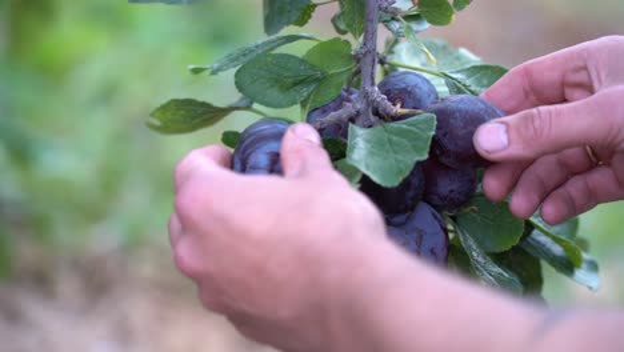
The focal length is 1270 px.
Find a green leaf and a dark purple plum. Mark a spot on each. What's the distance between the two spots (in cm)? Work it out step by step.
Green leaf: at (248, 54), depth ≈ 65.1 cm
Dark purple plum: at (460, 128), depth ≈ 60.5 cm
Gap in the image plane ≈ 11.1 cm
Depth gap = 65.1 - 60.5 = 4.6 cm
Straight-line distance = √(gap in the image plane² + depth gap²) = √(11.1² + 4.6²) = 12.0 cm
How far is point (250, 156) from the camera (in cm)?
59.7
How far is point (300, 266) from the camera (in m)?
0.541
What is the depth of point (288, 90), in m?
0.642
